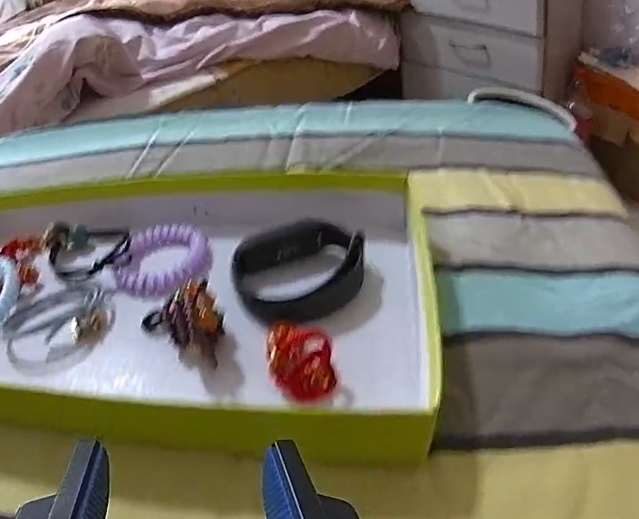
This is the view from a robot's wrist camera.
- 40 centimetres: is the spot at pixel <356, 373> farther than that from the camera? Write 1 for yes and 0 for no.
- 0
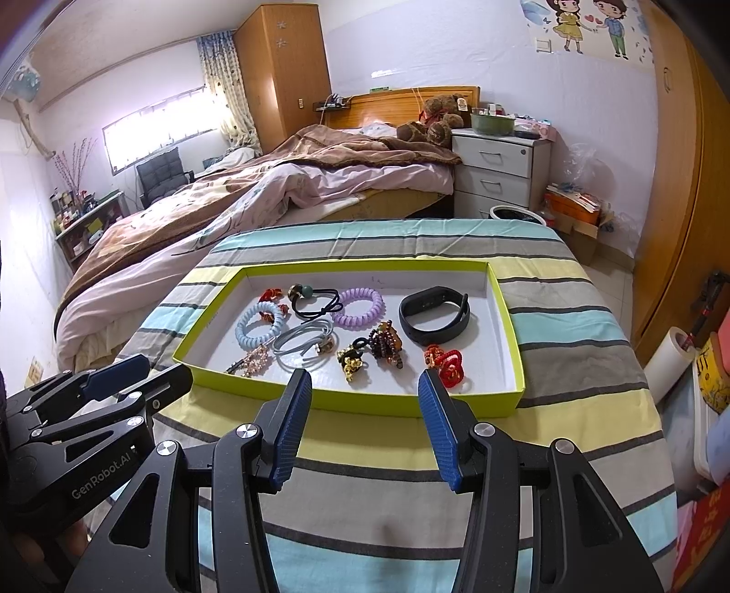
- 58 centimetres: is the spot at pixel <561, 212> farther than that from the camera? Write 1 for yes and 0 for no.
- 1
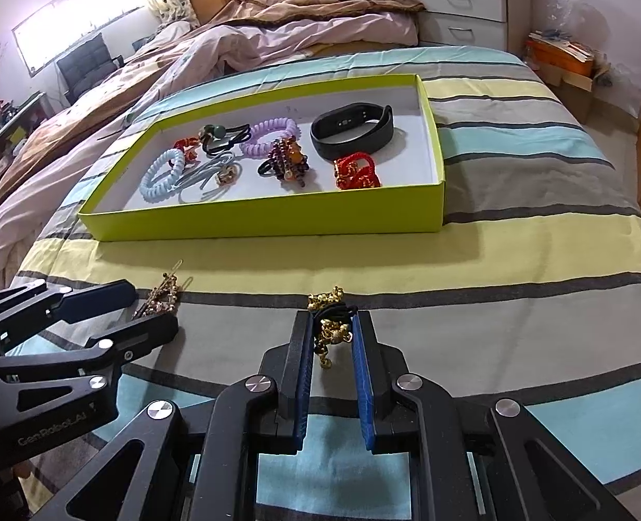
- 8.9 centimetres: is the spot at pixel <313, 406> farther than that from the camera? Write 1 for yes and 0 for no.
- 1
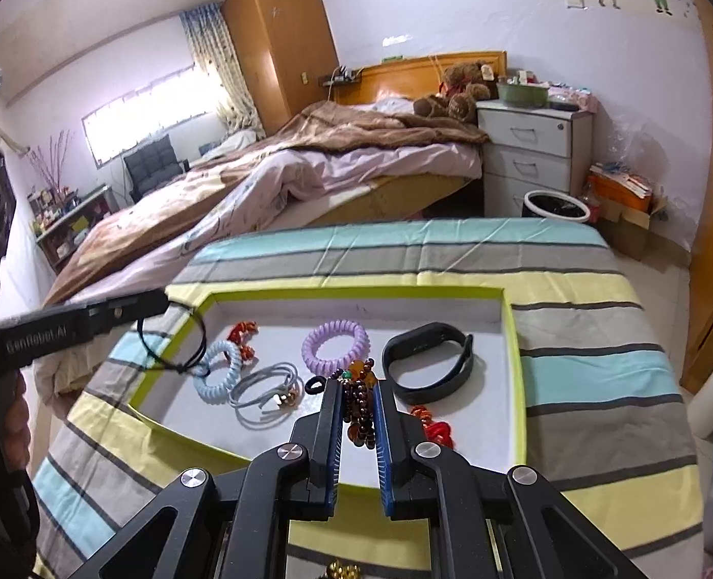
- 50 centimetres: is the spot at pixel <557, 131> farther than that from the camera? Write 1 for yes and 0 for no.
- 1
